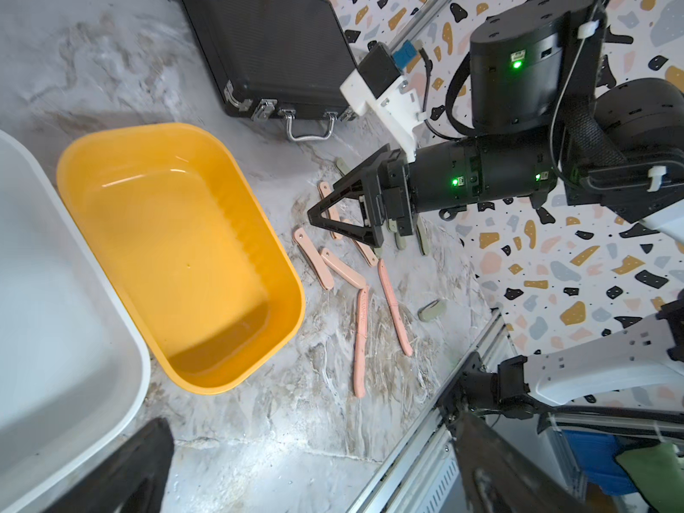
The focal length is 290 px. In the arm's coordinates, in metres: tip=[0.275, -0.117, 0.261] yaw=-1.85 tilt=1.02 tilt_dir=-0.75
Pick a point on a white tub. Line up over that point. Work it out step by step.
White tub: at (29, 369)
Spot straight below the gripper: (164, 407)
Gap right in the picture: about -0.107 m
Gap up in the picture: about 0.029 m
Picture right, in the arm's axes = (cos(yaw), sin(yaw)) = (cos(-1.85), sin(-1.85)) = (-0.276, -0.961)
Picture up, in the arm's axes = (-sin(yaw), cos(yaw)) = (0.961, -0.276)
Move = gap right * picture right + gap up * picture up = -0.107 * (-0.276, -0.961) + 0.029 * (0.961, -0.276) = (0.057, 0.095) m
New position = tip + move = (0.275, -0.117) + (0.057, 0.095) = (0.332, -0.022) m
Length of the move = sqrt(0.057^2 + 0.095^2) = 0.111 m
Already lined up (within 0.02 m)? 0.111 >= 0.02, so no
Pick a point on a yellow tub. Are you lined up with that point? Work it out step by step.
Yellow tub: at (154, 189)
Spot straight below the gripper: (164, 407)
Gap right in the picture: about -0.050 m
Gap up in the picture: about 0.211 m
Picture right, in the arm's axes = (cos(yaw), sin(yaw)) = (cos(-1.85), sin(-1.85)) = (-0.276, -0.961)
Picture up, in the arm's axes = (-sin(yaw), cos(yaw)) = (0.961, -0.276)
Move = gap right * picture right + gap up * picture up = -0.050 * (-0.276, -0.961) + 0.211 * (0.961, -0.276) = (0.217, -0.010) m
New position = tip + move = (0.275, -0.117) + (0.217, -0.010) = (0.492, -0.127) m
Length of the move = sqrt(0.217^2 + (-0.010)^2) = 0.217 m
Lined up (within 0.02 m)? 0.217 >= 0.02, so no
